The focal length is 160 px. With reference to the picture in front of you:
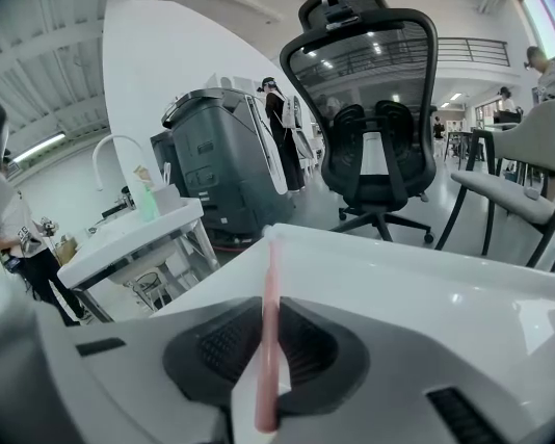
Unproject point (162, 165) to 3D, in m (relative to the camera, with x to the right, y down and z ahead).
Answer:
(-0.982, -0.485, 1.125)

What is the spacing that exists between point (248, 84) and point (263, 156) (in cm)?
196.5

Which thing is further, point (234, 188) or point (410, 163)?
point (234, 188)

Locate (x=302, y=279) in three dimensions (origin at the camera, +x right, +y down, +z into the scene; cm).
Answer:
(2.5, 5.5, 14.5)

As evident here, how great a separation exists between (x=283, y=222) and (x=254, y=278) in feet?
3.538

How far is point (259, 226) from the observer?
98.7 centimetres

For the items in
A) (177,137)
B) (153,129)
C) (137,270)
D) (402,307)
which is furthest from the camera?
(153,129)

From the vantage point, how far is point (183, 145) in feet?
2.880

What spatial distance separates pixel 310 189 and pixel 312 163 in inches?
70.42

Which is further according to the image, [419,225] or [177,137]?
[177,137]

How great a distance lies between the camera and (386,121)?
0.402 metres

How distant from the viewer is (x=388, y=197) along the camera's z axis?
55.3cm

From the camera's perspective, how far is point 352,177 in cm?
59.0

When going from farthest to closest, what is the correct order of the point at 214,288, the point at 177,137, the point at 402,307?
1. the point at 177,137
2. the point at 214,288
3. the point at 402,307

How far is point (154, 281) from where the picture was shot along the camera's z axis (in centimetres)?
102.9

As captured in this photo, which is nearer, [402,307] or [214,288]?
[402,307]

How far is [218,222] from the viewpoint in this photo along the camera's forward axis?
102.0 cm

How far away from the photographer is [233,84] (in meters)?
1.774

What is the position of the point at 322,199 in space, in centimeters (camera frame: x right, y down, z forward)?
(50.4, -25.5, 171.4)

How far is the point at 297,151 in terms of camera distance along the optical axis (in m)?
2.068

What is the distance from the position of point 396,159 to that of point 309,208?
41.26 inches

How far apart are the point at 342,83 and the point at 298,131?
1636mm

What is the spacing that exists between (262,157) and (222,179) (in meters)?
0.319
